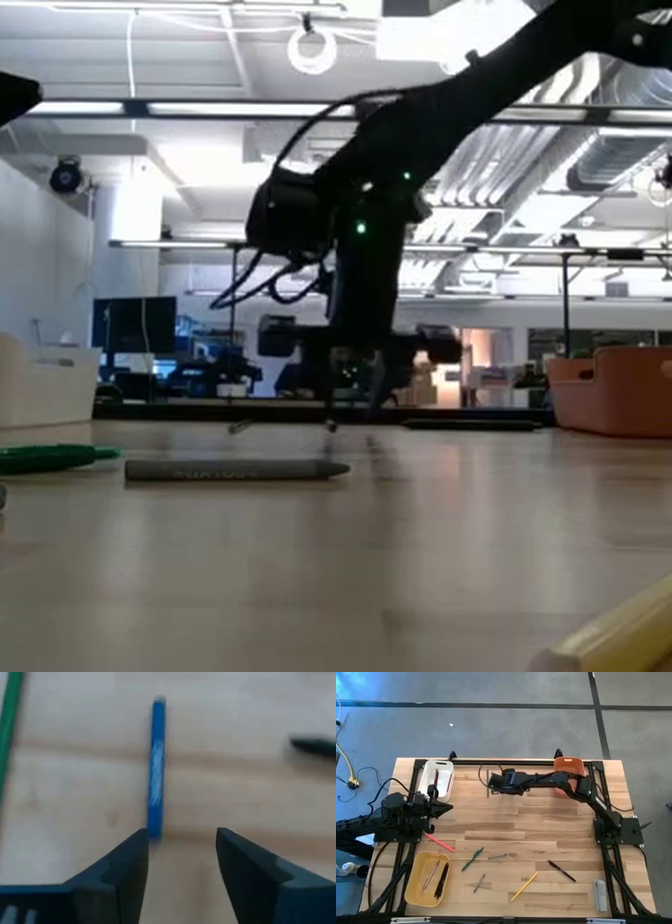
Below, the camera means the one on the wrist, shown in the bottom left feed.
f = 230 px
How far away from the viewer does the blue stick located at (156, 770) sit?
I'd say 12.6cm.

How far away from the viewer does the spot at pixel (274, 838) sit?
I'd say 12.3cm.

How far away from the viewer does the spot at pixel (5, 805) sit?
I'd say 12.6cm.

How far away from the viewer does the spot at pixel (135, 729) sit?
I'd say 13.4cm.

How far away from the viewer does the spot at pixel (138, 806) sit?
I'd say 12.6cm.

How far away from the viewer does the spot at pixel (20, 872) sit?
I'd say 12.0cm.

